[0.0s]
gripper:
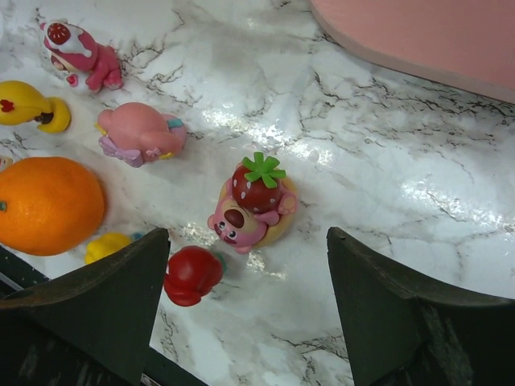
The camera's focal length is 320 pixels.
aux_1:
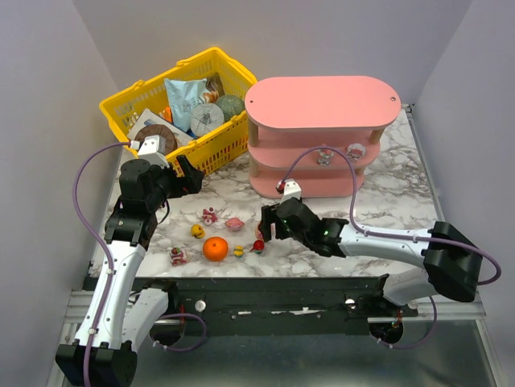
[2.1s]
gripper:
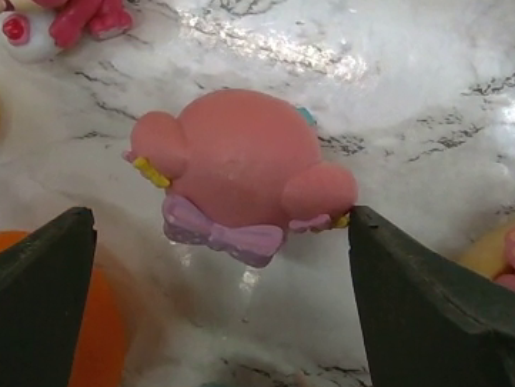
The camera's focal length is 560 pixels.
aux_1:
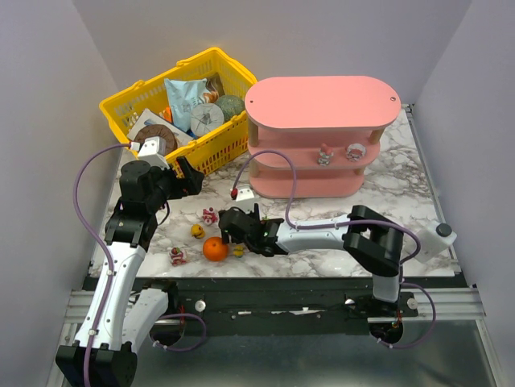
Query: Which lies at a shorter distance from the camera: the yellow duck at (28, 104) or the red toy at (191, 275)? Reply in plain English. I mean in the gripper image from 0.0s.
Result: Should be the red toy.
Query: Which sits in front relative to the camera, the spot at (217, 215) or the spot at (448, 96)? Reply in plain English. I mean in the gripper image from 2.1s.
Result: The spot at (217, 215), it seems.
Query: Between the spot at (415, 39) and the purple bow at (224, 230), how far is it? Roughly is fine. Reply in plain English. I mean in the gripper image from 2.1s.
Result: roughly 9 cm
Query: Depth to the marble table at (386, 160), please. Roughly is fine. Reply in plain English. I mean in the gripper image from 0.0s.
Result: 21 cm, roughly.
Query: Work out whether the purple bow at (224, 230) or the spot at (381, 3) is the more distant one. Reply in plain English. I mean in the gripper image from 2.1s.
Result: The spot at (381, 3).
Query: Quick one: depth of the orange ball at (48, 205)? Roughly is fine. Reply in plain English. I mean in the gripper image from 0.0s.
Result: That's 21 cm.
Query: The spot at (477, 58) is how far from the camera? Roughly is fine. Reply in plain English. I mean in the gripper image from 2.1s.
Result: That's 17 cm.
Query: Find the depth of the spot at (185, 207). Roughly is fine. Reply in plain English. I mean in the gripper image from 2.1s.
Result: The camera is 14 cm from the spot at (185, 207).
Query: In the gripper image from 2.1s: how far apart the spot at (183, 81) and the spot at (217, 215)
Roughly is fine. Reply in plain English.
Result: Somewhere around 7 cm.
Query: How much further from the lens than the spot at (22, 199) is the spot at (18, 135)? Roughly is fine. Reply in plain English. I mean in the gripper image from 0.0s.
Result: I'd say 9 cm.
